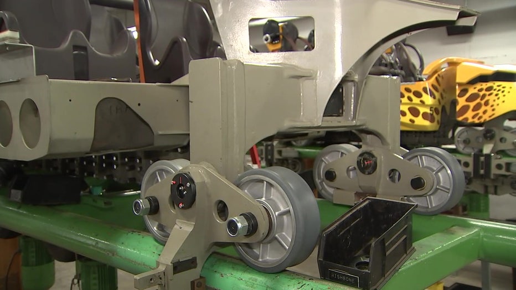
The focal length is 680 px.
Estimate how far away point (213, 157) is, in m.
1.662
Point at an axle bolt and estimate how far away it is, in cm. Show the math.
Location: (242, 225)
Opposite edges: (226, 229), (257, 221)
Size in pixels = √((257 − 226)² + (229 − 221)²) = 32 px
Physical size ≈ 7.0 cm
Depth = focal length × physical size / size in pixels = 680 × 7.0 / 32 = 148.8 cm
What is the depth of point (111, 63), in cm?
243.8
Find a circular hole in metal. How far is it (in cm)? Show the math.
Location: (30, 123)
Opposite edges: (28, 98), (31, 148)
Size in pixels = √((31 − 28)² + (148 − 98)²) = 50 px
Physical size ≈ 12.4 cm
Depth = focal length × physical size / size in pixels = 680 × 12.4 / 50 = 168.6 cm
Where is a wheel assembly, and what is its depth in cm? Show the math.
Location: (283, 218)
Opposite edges: (278, 167), (283, 269)
Size in pixels = √((283 − 278)² + (269 − 167)²) = 102 px
Physical size ≈ 22.9 cm
Depth = focal length × physical size / size in pixels = 680 × 22.9 / 102 = 152.7 cm
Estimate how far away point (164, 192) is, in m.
1.659
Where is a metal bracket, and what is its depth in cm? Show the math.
Location: (378, 175)
Opposite edges: (324, 169), (434, 180)
Size in pixels = √((434 − 324)² + (180 − 169)²) = 111 px
Physical size ≈ 34.9 cm
Depth = focal length × physical size / size in pixels = 680 × 34.9 / 111 = 213.8 cm
